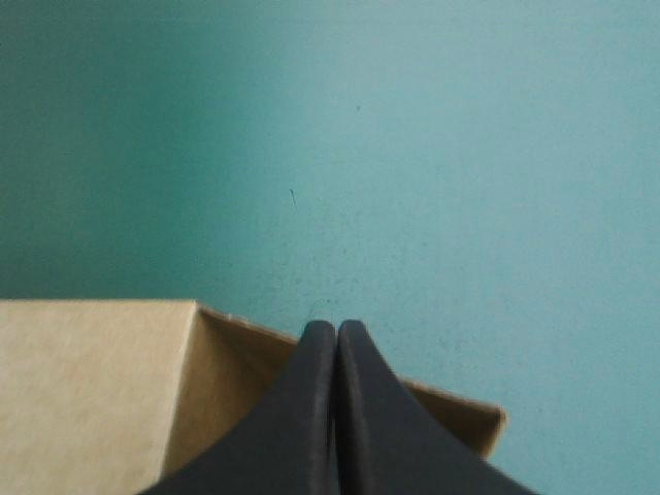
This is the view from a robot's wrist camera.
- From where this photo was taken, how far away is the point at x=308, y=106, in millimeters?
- Maybe 405 millimeters.
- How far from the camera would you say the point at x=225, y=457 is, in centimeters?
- It's roughly 6.7 centimeters from the lens.
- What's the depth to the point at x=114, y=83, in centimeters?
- The depth is 42.6 centimeters.
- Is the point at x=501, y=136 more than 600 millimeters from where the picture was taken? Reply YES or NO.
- NO
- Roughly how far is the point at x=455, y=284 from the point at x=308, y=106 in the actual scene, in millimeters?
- It comes to 178 millimeters.
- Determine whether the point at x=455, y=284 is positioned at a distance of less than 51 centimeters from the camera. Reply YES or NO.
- YES
